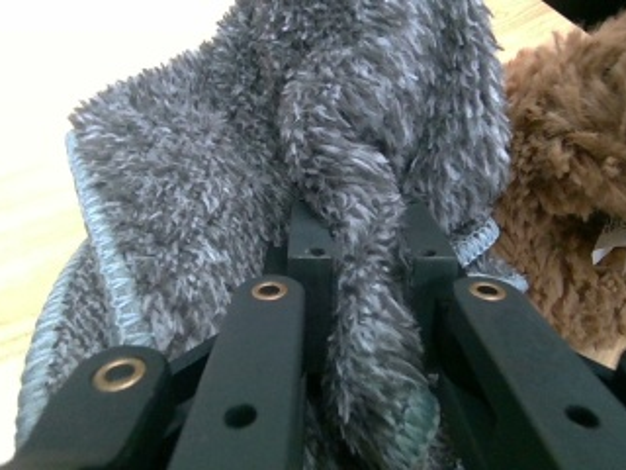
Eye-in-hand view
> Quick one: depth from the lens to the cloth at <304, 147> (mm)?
99mm
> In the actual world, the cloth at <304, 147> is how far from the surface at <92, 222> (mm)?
61mm
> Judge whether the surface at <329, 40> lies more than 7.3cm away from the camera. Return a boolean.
true
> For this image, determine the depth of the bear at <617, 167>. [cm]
12.3cm
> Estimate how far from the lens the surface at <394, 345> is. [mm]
83mm
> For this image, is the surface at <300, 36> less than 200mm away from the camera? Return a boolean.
true
